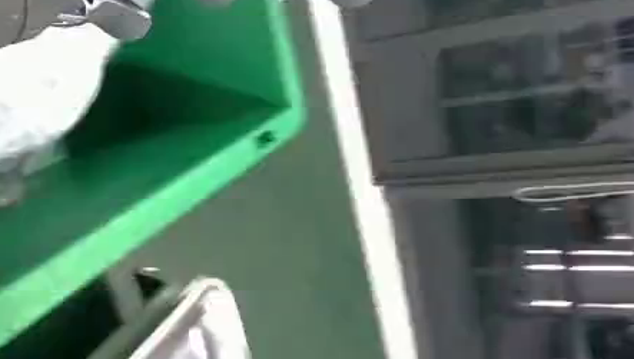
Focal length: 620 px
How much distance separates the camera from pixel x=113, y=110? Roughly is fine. Pixel x=113, y=110 is at a depth of 0.37 m.
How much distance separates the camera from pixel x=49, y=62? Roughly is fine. Pixel x=49, y=62 is at a depth of 0.25 m.
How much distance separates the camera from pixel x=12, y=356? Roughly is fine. Pixel x=12, y=356 is at a depth of 0.30 m.
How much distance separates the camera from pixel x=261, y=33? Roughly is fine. Pixel x=261, y=33 is at a depth of 0.35 m.
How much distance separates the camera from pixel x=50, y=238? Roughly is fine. Pixel x=50, y=238 is at a depth of 0.22 m.
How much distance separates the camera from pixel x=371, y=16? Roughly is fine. Pixel x=371, y=16 is at a depth of 2.71 m.
